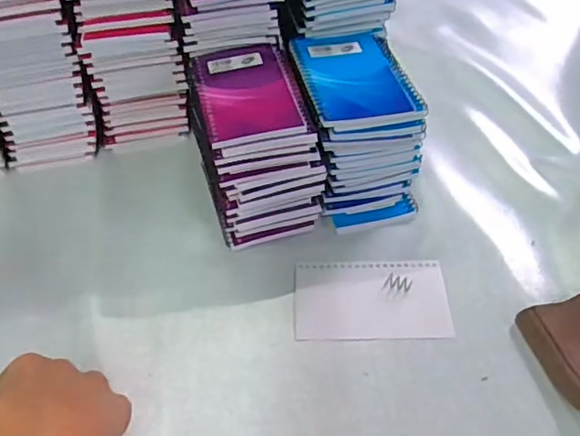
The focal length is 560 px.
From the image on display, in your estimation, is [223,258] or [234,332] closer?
[234,332]

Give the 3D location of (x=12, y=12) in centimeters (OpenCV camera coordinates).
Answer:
(-24.5, -18.1, 49.7)

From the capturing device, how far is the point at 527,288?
486 mm

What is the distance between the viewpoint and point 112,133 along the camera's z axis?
2.023 ft

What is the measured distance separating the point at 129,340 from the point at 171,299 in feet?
0.16

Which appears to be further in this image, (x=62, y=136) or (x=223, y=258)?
(x=62, y=136)

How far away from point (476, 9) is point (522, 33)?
0.281 ft

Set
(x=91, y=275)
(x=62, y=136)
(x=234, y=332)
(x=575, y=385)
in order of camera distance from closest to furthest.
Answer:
(x=575, y=385) → (x=234, y=332) → (x=91, y=275) → (x=62, y=136)

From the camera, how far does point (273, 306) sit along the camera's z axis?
1.592 feet

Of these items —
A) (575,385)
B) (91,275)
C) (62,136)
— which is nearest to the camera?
(575,385)

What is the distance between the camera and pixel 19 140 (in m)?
0.59

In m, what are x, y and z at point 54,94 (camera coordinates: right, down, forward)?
(-0.236, -0.123, 0.564)

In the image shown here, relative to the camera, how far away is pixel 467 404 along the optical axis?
0.42 metres

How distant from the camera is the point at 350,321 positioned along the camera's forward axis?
0.47 m

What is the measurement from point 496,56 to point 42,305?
23.91 inches

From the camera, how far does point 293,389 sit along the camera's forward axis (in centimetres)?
43.3

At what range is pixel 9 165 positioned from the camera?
0.60m

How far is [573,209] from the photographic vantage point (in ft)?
1.75

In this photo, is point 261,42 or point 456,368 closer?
point 456,368

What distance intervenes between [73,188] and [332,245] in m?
0.28

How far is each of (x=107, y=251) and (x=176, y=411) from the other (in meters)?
0.18

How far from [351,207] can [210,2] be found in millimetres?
230

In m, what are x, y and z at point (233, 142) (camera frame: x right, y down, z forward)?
(-0.046, -0.062, 0.464)
